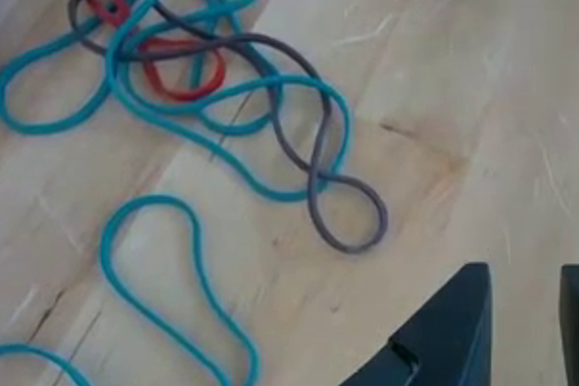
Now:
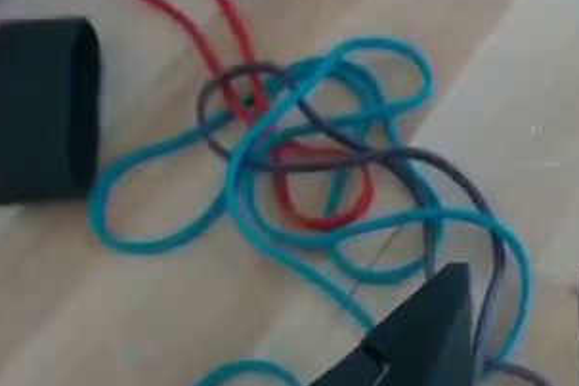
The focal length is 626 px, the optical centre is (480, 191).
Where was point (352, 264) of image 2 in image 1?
[217, 122]
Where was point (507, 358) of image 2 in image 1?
[336, 172]
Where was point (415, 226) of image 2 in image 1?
[261, 91]
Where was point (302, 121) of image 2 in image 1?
[160, 20]
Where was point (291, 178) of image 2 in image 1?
[158, 65]
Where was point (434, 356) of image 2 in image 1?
on the gripper
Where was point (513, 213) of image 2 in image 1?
[335, 75]
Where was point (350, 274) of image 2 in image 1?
[217, 130]
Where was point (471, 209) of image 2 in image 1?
[303, 75]
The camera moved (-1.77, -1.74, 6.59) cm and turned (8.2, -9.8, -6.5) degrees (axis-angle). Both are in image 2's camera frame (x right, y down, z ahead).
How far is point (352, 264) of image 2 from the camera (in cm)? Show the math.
In image 1: (217, 122)
Lens distortion: small
Corrected for the turn = (217, 122) rotated by (-8.2, 9.8, 6.5) degrees = (341, 191)
Parallax in y = 191 - 264 = -73 px
Pixels from centre = 191 - 191 = 0 px
Depth = (focal length * move down - pixels from centre * move ahead) / parallax = (626 * (-1.74) - 0 * 6.59) / (-73) = (-1089.24 - 0) / (-73) = -1089.24 / (-73) = 14.9 cm
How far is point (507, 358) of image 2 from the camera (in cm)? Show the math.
In image 1: (336, 172)
Lens distortion: small
Corrected for the turn = (336, 172) rotated by (-8.2, 9.8, 6.5) degrees = (443, 251)
Parallax in y = 251 - 358 = -107 px
Pixels from centre = 251 - 191 = 60 px
Depth = (focal length * move down - pixels from centre * move ahead) / parallax = (626 * (-1.74) - 60 * 6.59) / (-107) = (-1089.24 - 395.4) / (-107) = -1484.64 / (-107) = 13.9 cm
